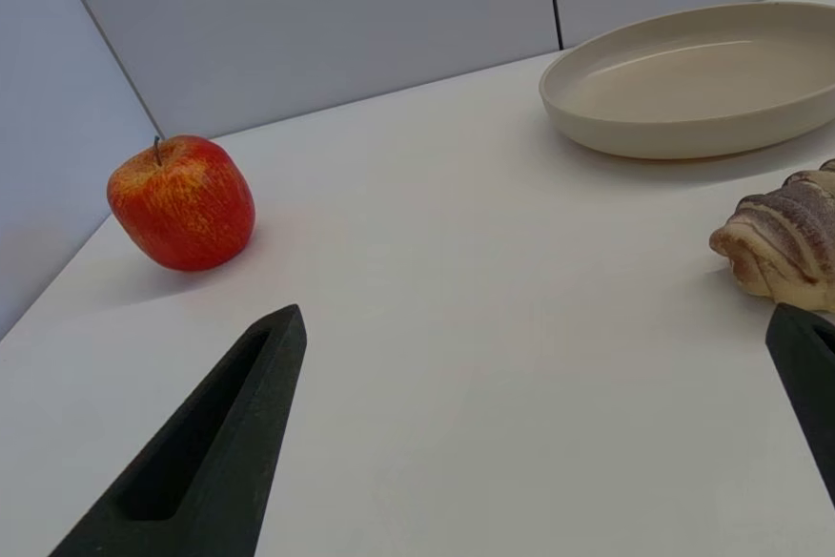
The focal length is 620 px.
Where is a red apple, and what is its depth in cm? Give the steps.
Position in the image: (181, 206)
Edge pixels: (145, 150), (227, 260)
Apparent size = sqrt((227 - 145)^2 + (260 - 150)^2) = 137 px
Physical size: about 8.1 cm
Distance = focal length * physical size / apparent size = 620 * 8.1 / 137 = 36.7 cm
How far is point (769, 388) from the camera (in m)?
0.23
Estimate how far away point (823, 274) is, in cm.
22.9
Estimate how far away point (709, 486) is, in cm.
20.1
